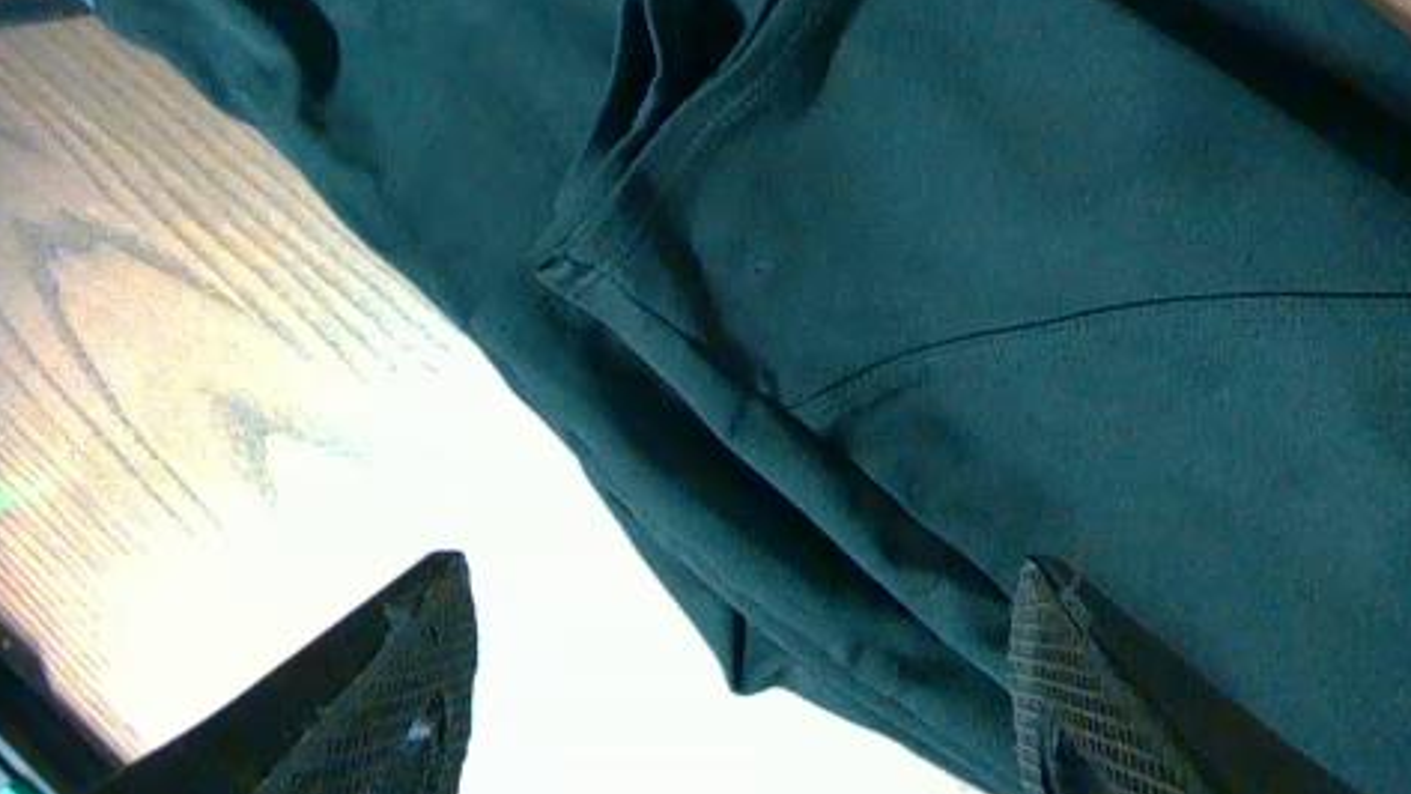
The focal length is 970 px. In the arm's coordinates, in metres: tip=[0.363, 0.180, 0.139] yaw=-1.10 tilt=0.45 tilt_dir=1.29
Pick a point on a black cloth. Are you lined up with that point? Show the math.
Black cloth: pixel (982, 240)
Going straight down, the gripper lands at: (944, 357)
Error right in the image ≈ 0.008 m
Error up in the image ≈ 0.027 m
Image right, in the arm's axes = (cos(yaw), sin(yaw)) = (cos(-1.10), sin(-1.10)) = (0.454, -0.891)
Image up, in the arm's axes = (-sin(yaw), cos(yaw)) = (0.891, 0.454)
Move = error right × image right + error up × image up = 0.008 × (0.454, -0.891) + 0.027 × (0.891, 0.454) = (0.028, 0.005) m
Target = tip + move = (0.363, 0.180) + (0.028, 0.005) = (0.391, 0.185) m
Length of the move = √(0.028² + 0.005²) = 0.028 m
Lined up (within 0.02 m)? 0.028 ≥ 0.02, so no
